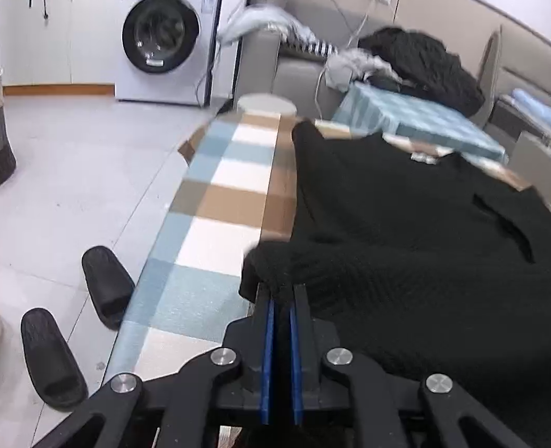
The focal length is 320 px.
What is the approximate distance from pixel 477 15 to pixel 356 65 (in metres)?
2.013

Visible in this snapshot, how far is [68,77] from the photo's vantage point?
2018mm

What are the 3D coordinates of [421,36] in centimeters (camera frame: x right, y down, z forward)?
(109.9, -139.8, 195.1)

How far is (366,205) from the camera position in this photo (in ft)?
1.298

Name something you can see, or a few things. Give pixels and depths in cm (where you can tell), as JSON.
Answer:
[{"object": "black knit garment", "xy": [420, 247]}, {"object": "checked table", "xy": [212, 247], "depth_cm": 29.6}]

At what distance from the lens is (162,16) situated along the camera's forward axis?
70.16 inches

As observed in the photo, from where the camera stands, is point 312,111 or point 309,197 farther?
point 312,111

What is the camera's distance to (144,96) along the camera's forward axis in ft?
6.851

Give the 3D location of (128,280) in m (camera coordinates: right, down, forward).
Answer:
(-0.409, 0.160, 0.824)

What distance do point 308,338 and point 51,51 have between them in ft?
9.585

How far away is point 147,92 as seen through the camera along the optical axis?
207.4cm

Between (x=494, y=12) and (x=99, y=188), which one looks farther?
(x=494, y=12)

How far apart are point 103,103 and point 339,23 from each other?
6.690 ft

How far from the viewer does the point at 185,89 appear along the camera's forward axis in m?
2.084

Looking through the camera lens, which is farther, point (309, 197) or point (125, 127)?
point (125, 127)

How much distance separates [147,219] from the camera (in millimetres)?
1149

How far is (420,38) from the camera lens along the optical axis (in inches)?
76.38

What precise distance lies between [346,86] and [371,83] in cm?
15.7
